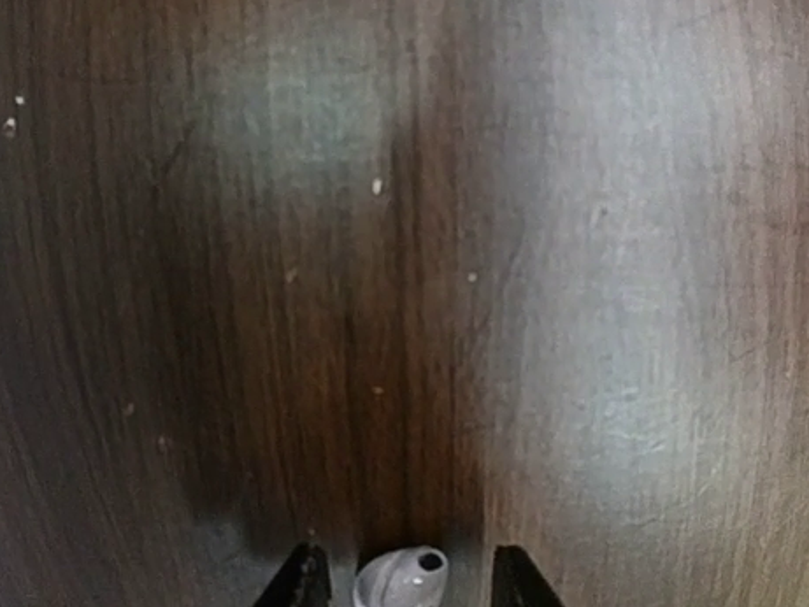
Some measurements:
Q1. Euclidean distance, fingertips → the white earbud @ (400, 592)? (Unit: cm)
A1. 0.5 cm.

